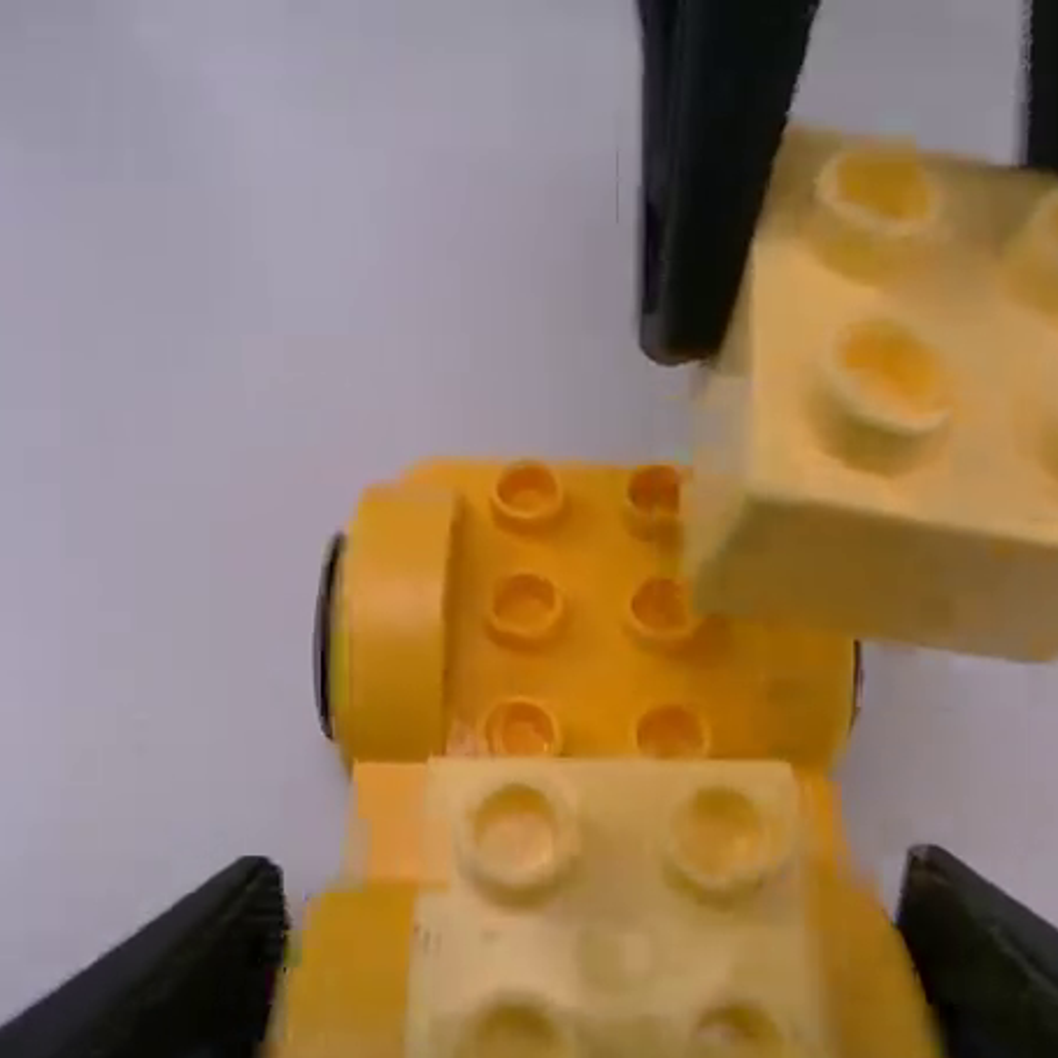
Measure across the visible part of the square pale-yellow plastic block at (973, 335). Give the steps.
True span ≈ 3.9 cm
Opposite edges: (924, 643), (1001, 167)
Apparent span = √((1001 − 924)² + (643 − 167)²) = 482 px
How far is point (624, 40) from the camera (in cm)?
22.2
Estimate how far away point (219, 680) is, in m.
0.13
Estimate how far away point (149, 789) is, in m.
0.12
